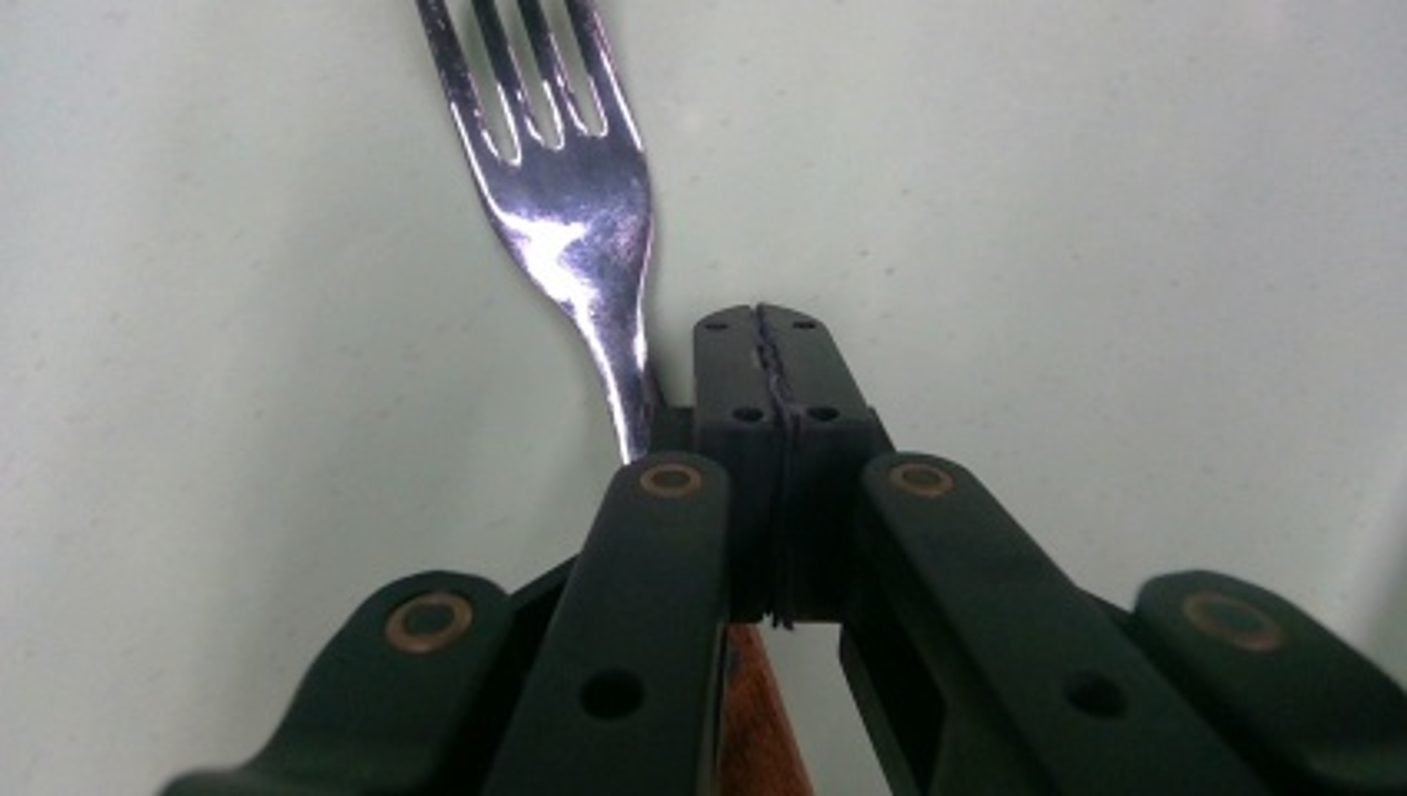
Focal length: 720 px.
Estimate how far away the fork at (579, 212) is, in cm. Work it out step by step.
Physical size ~ 2.2 cm
Endpoints: (503, 238), (648, 190)
Apparent size = sqrt((648 - 503)**2 + (238 - 190)**2) = 153 px
Distance = focal length * physical size / apparent size = 720 * 2.2 / 153 = 10.4 cm
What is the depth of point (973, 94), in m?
0.111
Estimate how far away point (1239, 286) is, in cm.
11.7
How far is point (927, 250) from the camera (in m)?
0.112
